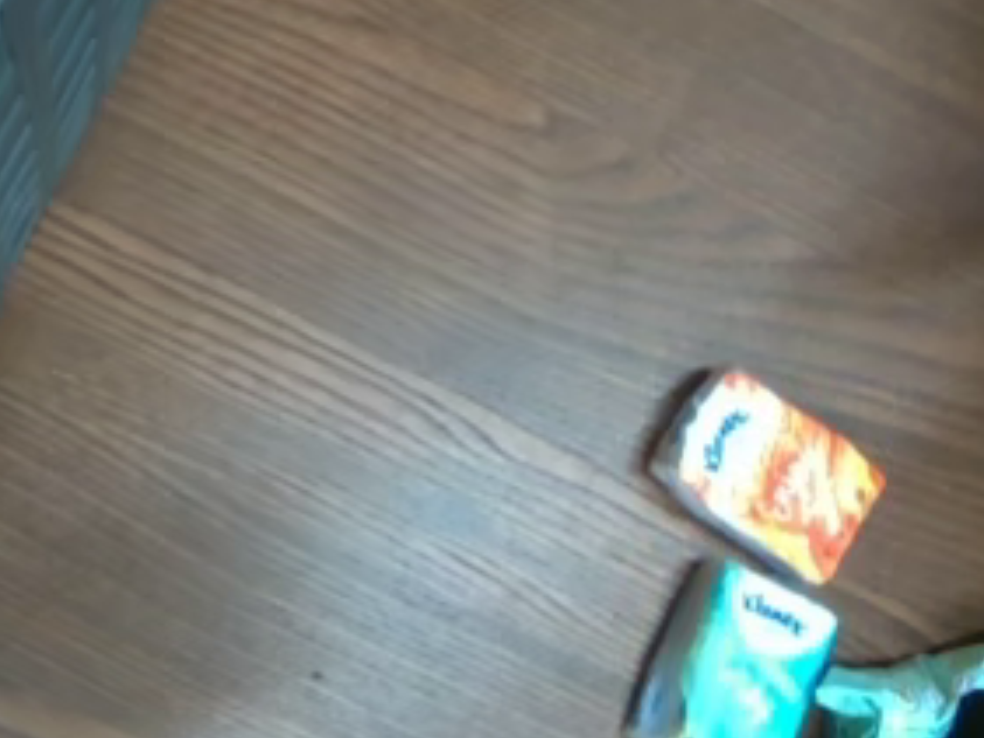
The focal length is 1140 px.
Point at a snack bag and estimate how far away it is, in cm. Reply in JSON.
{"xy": [765, 473], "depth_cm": 42.2}
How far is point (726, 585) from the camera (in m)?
0.42
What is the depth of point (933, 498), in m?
0.46
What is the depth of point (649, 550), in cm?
44.0
